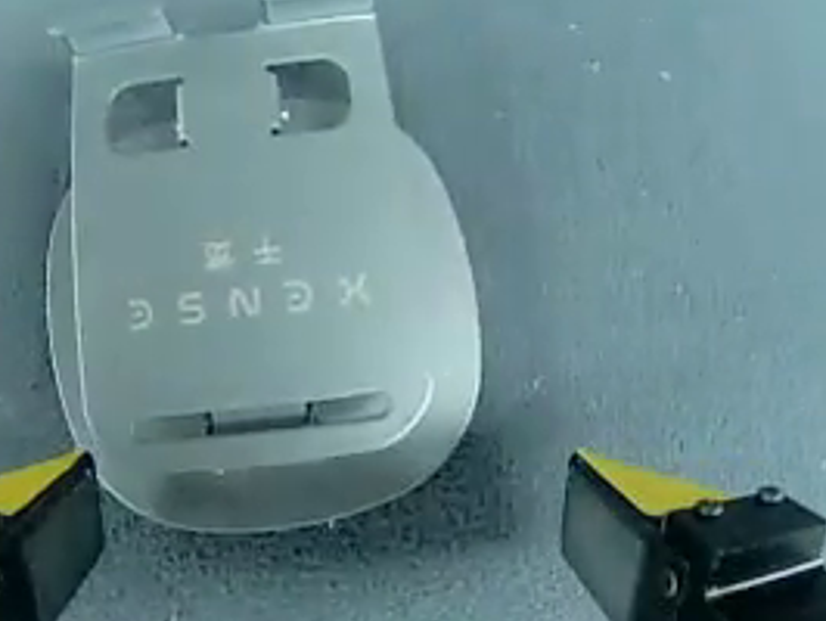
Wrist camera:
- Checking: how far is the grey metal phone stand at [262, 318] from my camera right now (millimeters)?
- Roughly 107 millimeters
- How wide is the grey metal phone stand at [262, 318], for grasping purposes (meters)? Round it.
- Roughly 0.09 meters
